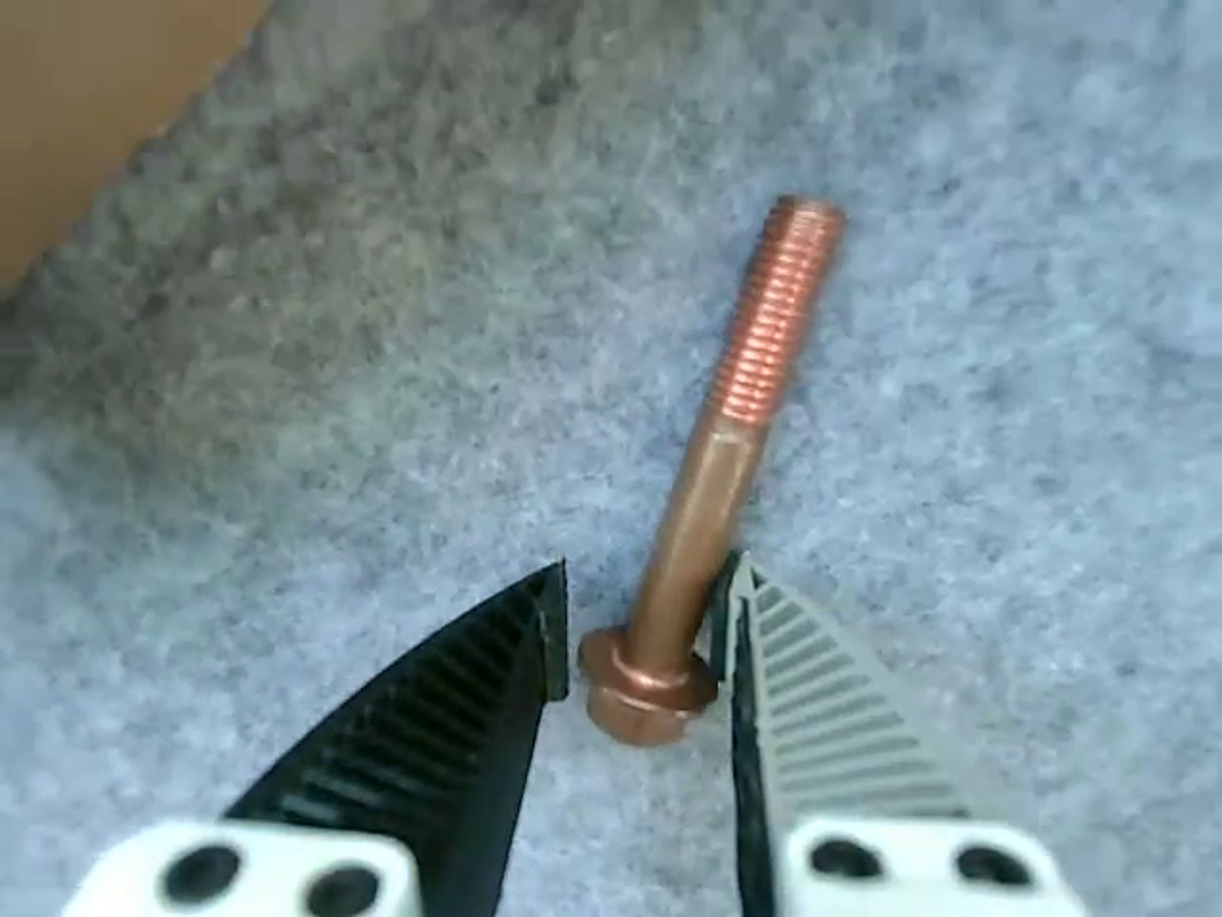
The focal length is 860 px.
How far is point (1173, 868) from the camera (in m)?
0.14
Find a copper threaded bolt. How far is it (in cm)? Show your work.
Pixel: (736, 440)
Endpoints: (629, 742), (773, 207)
Apparent span = sqrt((773 - 629)^2 + (742 - 207)^2) = 554 px
True span: about 7.2 cm
Depth = focal length * true span / apparent span = 860 * 7.2 / 554 = 11.2 cm
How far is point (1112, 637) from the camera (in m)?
0.12
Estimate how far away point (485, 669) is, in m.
0.10
